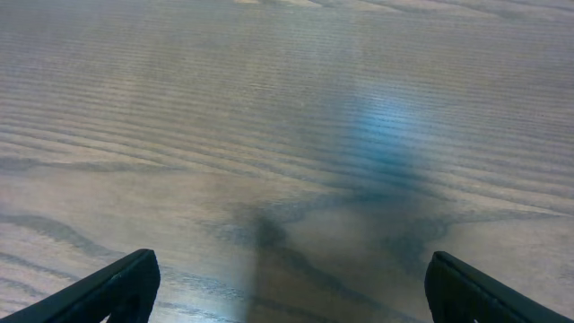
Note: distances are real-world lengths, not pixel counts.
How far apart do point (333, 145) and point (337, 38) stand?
0.348 ft

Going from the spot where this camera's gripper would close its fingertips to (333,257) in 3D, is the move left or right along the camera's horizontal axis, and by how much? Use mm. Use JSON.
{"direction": "right", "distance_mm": 28}

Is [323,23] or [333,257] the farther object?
[323,23]

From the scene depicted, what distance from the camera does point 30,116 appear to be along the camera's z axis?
23.5cm

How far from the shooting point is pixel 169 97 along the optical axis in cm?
23.5

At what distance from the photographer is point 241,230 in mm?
187

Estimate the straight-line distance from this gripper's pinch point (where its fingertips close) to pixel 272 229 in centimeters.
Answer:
9.1

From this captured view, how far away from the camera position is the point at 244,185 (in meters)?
0.199

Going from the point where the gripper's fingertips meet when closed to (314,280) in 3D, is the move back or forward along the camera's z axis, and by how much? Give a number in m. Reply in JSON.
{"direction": "forward", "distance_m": 0.076}

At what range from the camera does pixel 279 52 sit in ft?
0.816

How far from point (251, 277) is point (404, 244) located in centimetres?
9.5

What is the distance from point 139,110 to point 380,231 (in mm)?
201

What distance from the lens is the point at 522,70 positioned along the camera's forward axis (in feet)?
0.750

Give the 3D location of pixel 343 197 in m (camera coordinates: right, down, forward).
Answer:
(0.036, 0.024, 0.192)

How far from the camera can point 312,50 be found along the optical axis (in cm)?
24.8

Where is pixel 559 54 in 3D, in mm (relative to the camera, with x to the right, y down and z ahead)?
(218, -87, 233)

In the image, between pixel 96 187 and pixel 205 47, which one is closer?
pixel 96 187

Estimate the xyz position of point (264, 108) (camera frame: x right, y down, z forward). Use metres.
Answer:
(-0.019, -0.042, 0.225)

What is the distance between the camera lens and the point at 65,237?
19.1 centimetres

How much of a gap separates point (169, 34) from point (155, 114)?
8.8cm

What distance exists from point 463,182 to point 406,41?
0.424 feet

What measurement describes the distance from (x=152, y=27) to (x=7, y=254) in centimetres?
21.1

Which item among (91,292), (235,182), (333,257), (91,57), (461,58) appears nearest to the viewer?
(91,292)

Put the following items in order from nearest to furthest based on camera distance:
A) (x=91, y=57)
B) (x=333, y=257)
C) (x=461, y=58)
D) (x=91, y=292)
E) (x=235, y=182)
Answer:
(x=91, y=292) < (x=333, y=257) < (x=235, y=182) < (x=461, y=58) < (x=91, y=57)

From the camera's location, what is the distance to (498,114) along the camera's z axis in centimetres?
21.3

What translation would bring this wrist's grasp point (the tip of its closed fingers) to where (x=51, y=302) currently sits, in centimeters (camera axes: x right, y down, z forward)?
(-4.9, -0.4, -3.5)
